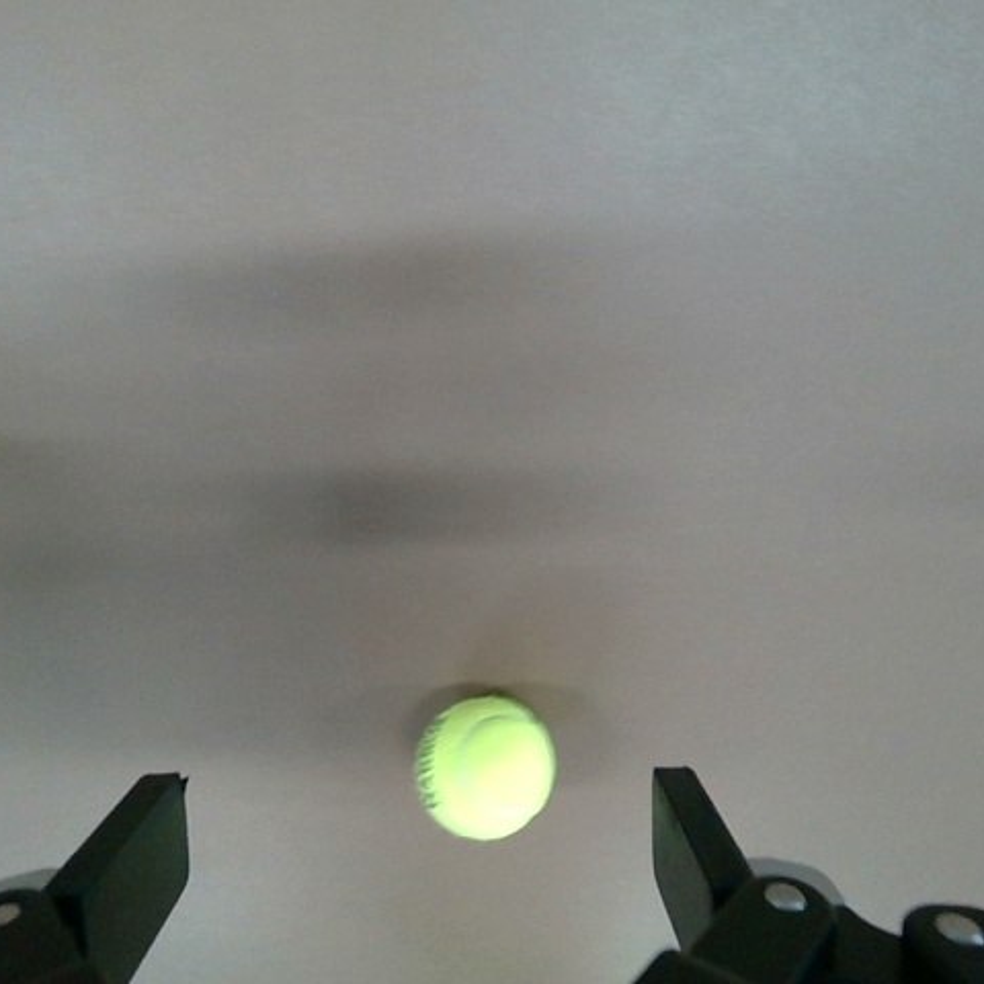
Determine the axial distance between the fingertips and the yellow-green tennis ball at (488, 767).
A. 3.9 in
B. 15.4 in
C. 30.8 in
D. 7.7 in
D

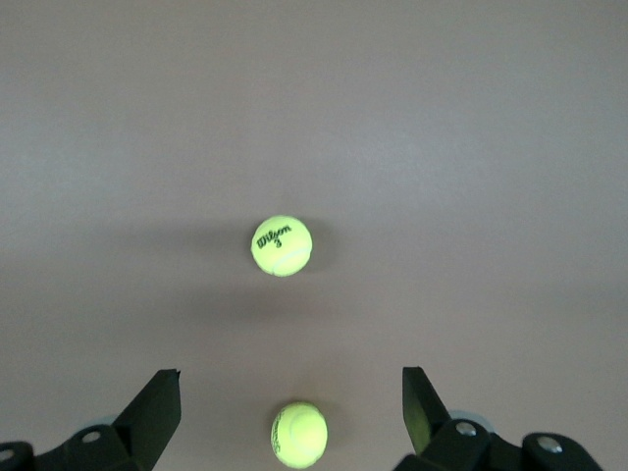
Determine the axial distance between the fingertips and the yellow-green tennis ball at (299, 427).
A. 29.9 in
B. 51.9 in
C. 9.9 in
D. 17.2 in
C

